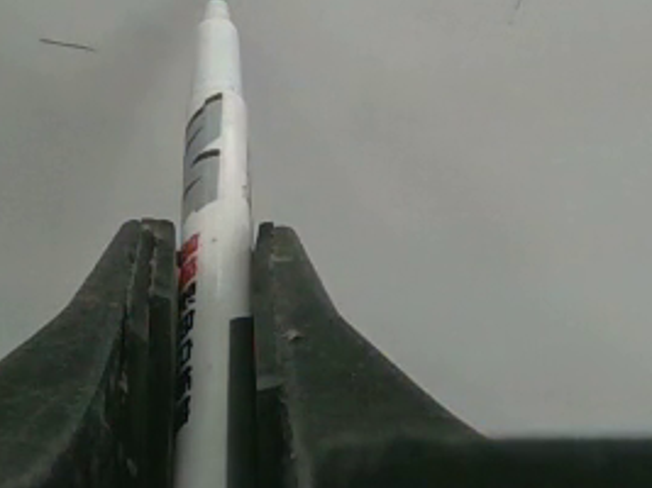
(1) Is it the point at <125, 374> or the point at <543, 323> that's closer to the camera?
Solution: the point at <125, 374>
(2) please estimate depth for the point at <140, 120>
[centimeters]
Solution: 21.9 centimeters
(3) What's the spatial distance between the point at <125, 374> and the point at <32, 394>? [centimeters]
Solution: 1.0 centimeters
